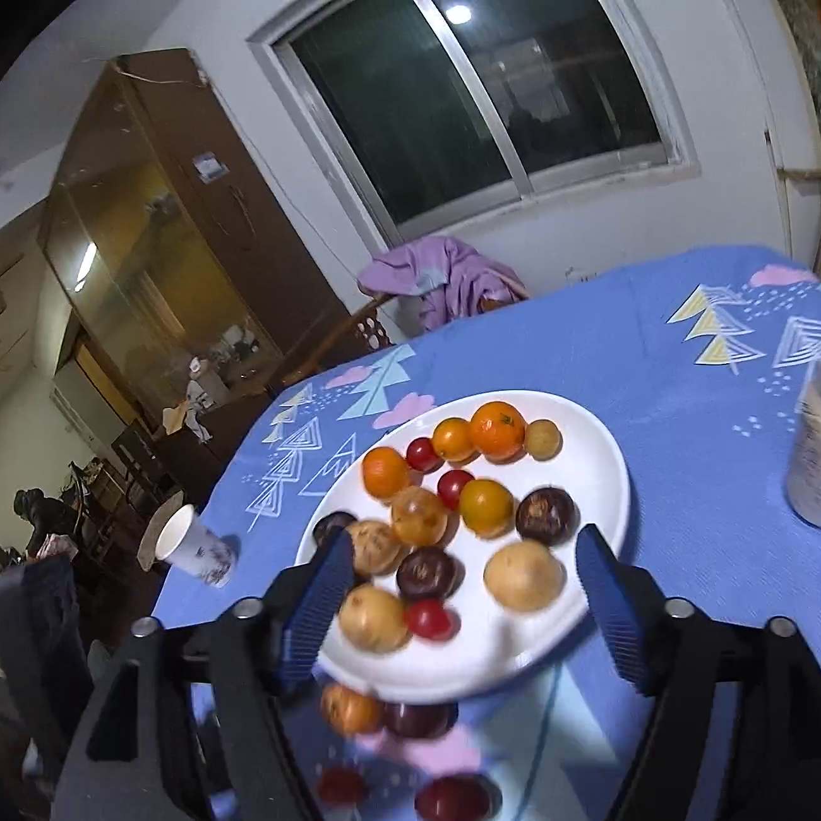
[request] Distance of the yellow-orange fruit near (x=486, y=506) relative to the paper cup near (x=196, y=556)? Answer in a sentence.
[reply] The 3D distance between the paper cup near (x=196, y=556) and the yellow-orange fruit near (x=486, y=506) comes to 0.328 meters.
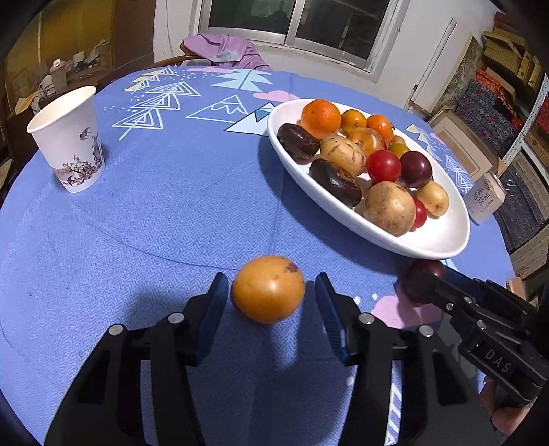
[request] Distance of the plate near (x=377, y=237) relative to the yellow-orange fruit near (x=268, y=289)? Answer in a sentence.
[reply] The 3D distance between the yellow-orange fruit near (x=268, y=289) and the plate near (x=377, y=237) comes to 0.076 meters.
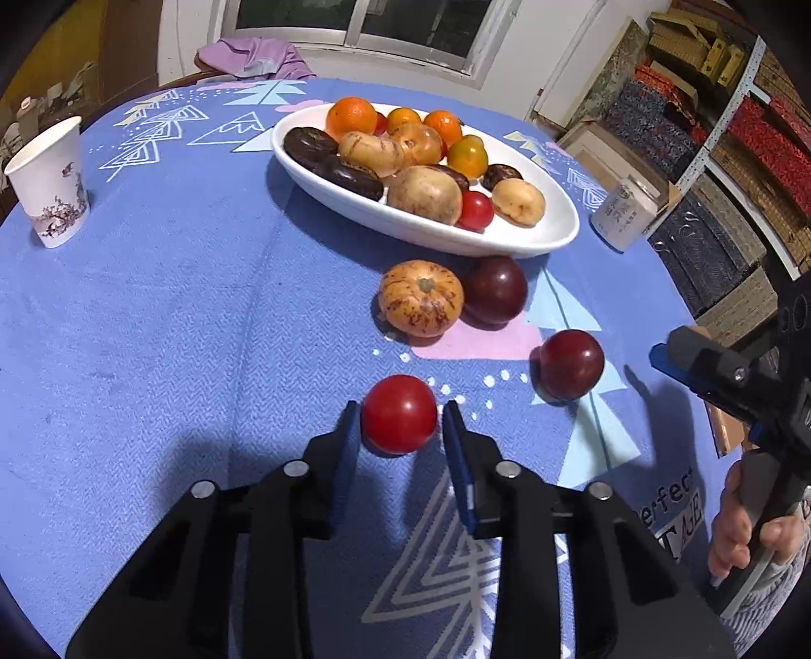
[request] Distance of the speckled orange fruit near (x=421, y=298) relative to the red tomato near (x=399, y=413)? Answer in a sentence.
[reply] The 3D distance between the red tomato near (x=399, y=413) and the speckled orange fruit near (x=421, y=298) comes to 0.054 meters.
